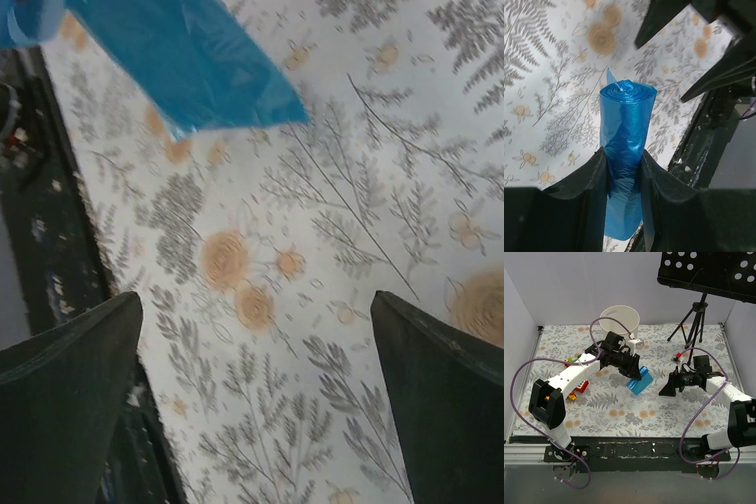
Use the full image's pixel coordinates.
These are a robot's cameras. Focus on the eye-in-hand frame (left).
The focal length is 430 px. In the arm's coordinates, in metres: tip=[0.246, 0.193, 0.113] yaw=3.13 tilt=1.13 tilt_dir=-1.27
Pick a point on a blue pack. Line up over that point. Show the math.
Blue pack: pixel (173, 48)
Going straight down, the gripper lands at: (362, 308)
Error right in the picture ≈ -0.005 m
Error up in the picture ≈ 0.077 m
Picture right, in the arm's axes = (cos(yaw), sin(yaw)) = (cos(3.13), sin(3.13)) = (-1.000, 0.012)
Picture up, in the arm's axes = (-sin(yaw), cos(yaw)) = (-0.012, -1.000)
Move = error right × picture right + error up × picture up = -0.005 × (-1.000, 0.012) + 0.077 × (-0.012, -1.000) = (0.004, -0.077) m
New position = tip + move = (0.246, 0.193) + (0.004, -0.077) = (0.250, 0.116) m
Length of the move = √(0.004² + (-0.077)²) = 0.077 m
Lined up before moving (within 0.02 m)? 0.077 ≥ 0.02, so no
